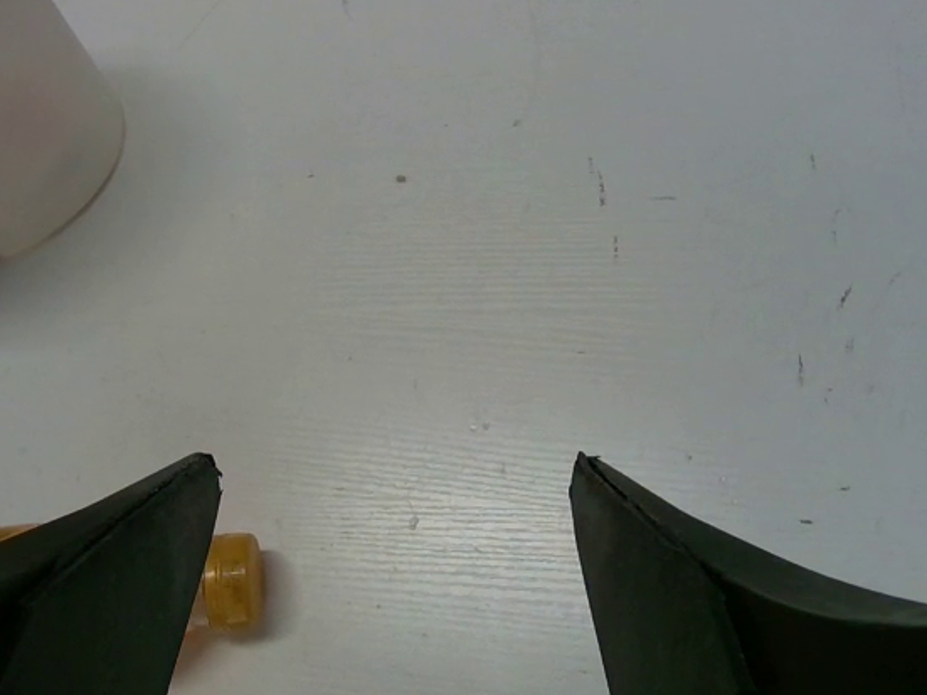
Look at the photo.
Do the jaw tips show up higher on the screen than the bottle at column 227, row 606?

yes

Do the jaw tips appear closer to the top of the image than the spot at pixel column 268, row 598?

yes

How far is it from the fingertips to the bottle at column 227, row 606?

15.3 centimetres

